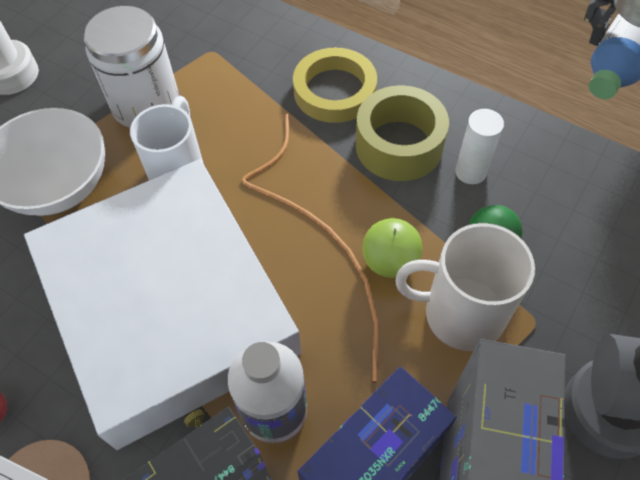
[request] How far apart are the bottle seen at (269, 391) and the mug seen at (481, 276) in real space, point to point in centimeters? Answer in a sentence.
[reply] The bottle seen at (269, 391) and the mug seen at (481, 276) sit about 27.6 cm from each other.
[request] What's the distance from my viewpoint to the bottle seen at (269, 391) in centimeters? Answer in a sentence.
[reply] The distance from the camera to the bottle seen at (269, 391) comes out to 52.4 cm.
[request] how far away is the mug seen at (481, 276) from the camera in this shot
[centimeters] Answer in a sentence.
[reply] The camera depth at the mug seen at (481, 276) is 68.3 cm.
